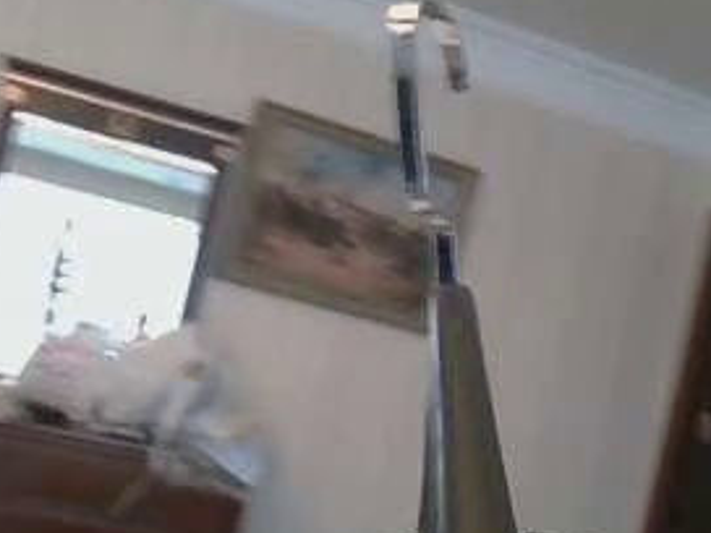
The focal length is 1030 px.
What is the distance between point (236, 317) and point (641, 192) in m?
1.56

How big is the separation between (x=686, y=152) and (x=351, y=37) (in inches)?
52.62

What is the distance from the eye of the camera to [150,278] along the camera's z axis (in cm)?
327.9

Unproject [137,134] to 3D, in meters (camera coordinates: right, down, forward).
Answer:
(-0.671, -0.404, 3.274)

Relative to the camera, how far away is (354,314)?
11.406 ft

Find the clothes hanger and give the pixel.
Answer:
(411, 124)

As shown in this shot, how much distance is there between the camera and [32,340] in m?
3.17

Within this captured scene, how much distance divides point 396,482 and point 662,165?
5.028 feet

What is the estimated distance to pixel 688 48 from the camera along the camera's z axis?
3377 millimetres

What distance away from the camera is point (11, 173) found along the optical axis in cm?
317.7

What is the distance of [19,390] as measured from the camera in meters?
2.89

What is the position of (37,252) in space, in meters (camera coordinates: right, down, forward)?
(-0.956, -0.039, 3.191)

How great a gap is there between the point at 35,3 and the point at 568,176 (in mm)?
1857

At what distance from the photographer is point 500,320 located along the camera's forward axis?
362.7cm

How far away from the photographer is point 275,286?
3.40m
